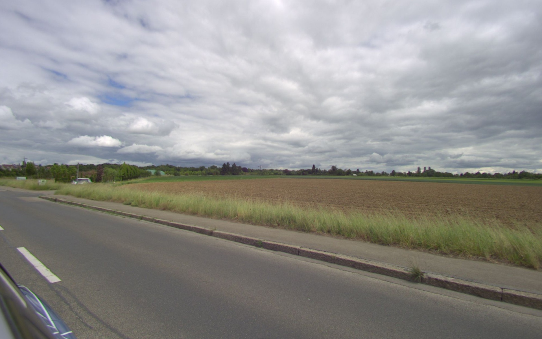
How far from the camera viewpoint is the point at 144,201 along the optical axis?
14.4 m

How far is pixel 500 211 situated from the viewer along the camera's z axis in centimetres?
2286

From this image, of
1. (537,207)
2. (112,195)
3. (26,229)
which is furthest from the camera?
(537,207)

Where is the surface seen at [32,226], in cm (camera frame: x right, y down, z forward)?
(-714, 172, 857)

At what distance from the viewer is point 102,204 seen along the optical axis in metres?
15.1

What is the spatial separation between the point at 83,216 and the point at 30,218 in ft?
5.40

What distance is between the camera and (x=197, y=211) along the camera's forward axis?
11.0 m

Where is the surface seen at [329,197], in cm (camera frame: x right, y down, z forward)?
(789, 349, 3565)

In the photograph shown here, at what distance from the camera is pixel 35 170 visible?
74.4m

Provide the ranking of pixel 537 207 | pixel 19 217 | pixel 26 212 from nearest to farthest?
pixel 19 217 → pixel 26 212 → pixel 537 207

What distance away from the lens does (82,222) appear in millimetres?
9611

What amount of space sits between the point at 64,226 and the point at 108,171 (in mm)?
65271

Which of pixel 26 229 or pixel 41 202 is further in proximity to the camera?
pixel 41 202

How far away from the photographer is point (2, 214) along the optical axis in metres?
11.5

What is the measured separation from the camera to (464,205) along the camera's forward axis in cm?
2715

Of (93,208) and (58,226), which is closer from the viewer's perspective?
(58,226)

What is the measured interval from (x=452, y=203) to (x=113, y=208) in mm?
30075

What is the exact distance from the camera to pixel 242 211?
32.0 feet

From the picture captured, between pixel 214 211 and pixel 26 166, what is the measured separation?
85918 millimetres

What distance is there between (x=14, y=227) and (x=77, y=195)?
45.1ft

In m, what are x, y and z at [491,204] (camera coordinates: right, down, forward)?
(23.26, 3.59, 29.19)

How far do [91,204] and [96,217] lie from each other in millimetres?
5032
